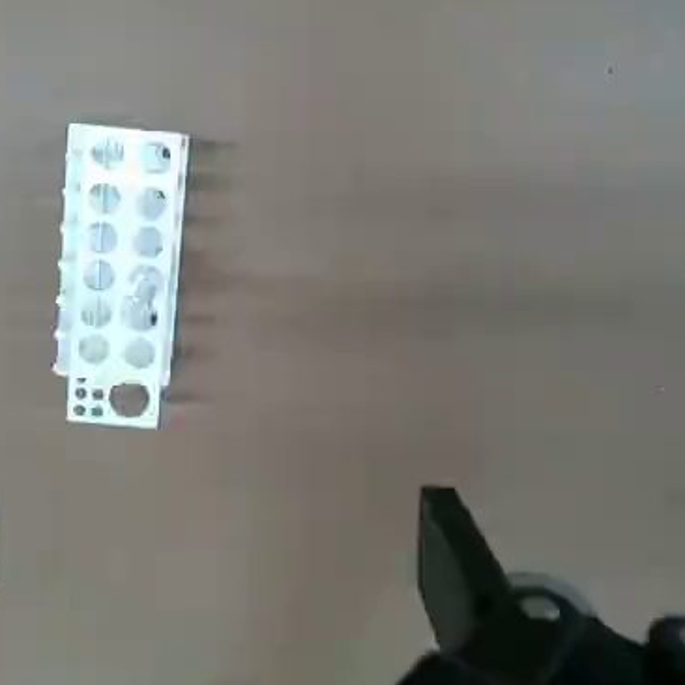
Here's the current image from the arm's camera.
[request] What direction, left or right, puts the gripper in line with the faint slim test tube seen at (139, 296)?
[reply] Left.
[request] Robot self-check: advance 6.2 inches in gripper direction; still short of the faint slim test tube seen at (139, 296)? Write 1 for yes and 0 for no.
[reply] 1
